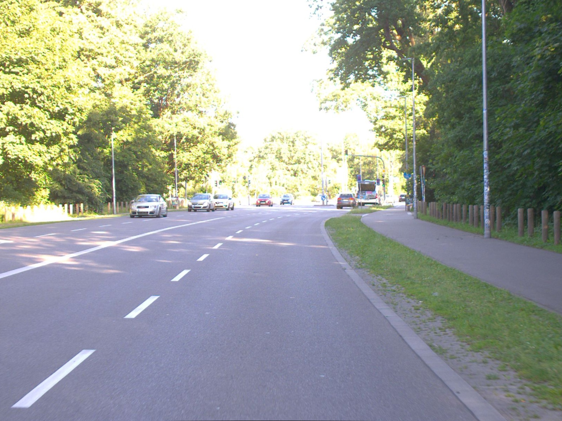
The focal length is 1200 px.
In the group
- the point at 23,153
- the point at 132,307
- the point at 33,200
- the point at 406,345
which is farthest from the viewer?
the point at 33,200

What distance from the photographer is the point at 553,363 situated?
10.7 meters

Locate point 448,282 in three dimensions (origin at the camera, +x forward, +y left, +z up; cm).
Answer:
(1995, -278, -118)

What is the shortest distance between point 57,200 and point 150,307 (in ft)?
199

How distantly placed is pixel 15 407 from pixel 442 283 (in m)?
12.4

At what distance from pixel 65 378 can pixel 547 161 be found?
877 inches

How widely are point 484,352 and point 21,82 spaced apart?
5055cm

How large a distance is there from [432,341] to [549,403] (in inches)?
158

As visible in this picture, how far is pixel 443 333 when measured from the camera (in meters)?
13.5

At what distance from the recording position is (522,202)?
3845 centimetres

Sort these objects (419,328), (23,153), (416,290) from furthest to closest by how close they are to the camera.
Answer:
1. (23,153)
2. (416,290)
3. (419,328)

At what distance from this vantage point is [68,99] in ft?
202

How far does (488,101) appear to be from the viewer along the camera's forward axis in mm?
44590

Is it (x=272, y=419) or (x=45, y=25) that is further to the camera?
(x=45, y=25)

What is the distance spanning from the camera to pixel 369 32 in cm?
6790

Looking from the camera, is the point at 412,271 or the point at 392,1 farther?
the point at 392,1

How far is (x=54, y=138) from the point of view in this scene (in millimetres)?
61373

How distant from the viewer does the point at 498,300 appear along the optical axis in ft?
55.1

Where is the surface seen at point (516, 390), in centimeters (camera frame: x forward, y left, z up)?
(964, -188, -143)

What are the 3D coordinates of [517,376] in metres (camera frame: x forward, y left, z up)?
(10.16, -1.99, -1.39)

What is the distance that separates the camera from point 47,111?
6001cm

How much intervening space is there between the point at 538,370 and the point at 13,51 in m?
54.5
